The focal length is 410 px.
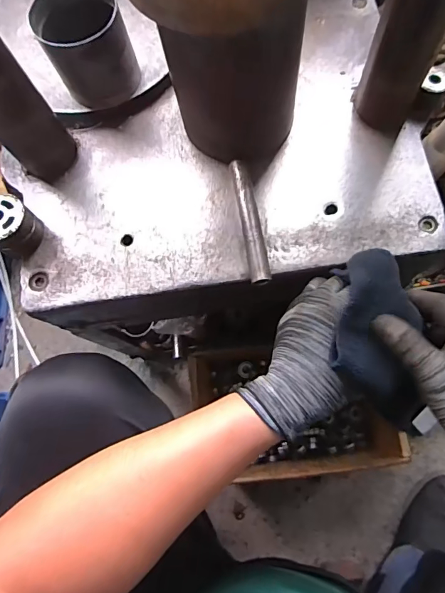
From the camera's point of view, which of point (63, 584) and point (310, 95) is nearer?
point (63, 584)

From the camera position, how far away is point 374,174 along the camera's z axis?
0.440 m

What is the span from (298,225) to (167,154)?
175 mm

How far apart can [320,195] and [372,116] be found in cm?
11.2

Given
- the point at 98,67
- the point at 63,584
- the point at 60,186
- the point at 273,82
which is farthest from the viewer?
the point at 60,186

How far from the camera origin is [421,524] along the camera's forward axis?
0.710 meters

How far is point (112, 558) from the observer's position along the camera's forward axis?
1.003 feet

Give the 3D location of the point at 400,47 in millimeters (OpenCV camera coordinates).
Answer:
(168, -236, 359)

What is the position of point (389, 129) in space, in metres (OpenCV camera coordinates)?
(0.192, -0.193, 0.444)

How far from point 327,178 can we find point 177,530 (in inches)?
14.52

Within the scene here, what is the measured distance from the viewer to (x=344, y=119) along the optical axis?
18.16 inches

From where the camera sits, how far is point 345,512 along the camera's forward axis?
0.747 metres

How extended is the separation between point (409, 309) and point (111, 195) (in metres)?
0.337

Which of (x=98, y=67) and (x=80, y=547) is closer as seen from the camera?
(x=80, y=547)

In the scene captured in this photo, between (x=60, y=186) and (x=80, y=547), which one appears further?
(x=60, y=186)

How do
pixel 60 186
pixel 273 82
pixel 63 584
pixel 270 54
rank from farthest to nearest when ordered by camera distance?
1. pixel 60 186
2. pixel 273 82
3. pixel 270 54
4. pixel 63 584

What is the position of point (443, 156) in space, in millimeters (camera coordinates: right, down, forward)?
(280, -177, 488)

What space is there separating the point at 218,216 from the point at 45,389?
9.59 inches

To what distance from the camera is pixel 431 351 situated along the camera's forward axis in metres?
0.324

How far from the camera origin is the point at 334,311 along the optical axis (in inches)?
13.62

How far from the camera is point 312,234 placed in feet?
1.407

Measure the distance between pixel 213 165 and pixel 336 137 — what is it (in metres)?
0.148

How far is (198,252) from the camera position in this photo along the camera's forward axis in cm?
43.8
